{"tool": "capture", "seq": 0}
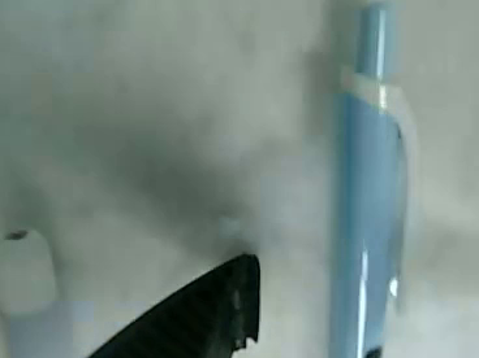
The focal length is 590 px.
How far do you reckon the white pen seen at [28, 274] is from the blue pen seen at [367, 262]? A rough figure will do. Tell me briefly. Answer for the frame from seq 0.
~8 cm
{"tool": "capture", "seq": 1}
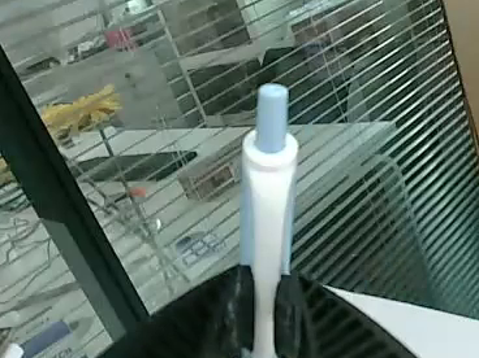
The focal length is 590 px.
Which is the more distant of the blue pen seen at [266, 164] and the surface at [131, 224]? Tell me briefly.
That's the surface at [131, 224].
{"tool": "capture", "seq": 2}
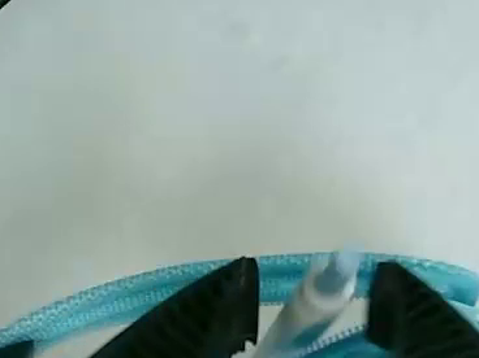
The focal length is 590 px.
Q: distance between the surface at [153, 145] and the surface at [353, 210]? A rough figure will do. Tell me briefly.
Around 16 cm, point to point.
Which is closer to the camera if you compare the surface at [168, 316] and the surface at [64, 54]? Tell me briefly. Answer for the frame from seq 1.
The surface at [168, 316] is closest.
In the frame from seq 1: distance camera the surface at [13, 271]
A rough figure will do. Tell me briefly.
Looks like 62 cm.
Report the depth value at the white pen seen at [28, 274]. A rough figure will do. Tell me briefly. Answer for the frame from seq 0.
14 cm or so.
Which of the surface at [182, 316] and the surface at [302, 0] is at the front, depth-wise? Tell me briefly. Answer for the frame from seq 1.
The surface at [182, 316] is closer.
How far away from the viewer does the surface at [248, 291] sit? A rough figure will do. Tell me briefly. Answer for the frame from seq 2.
Maybe 13 cm.
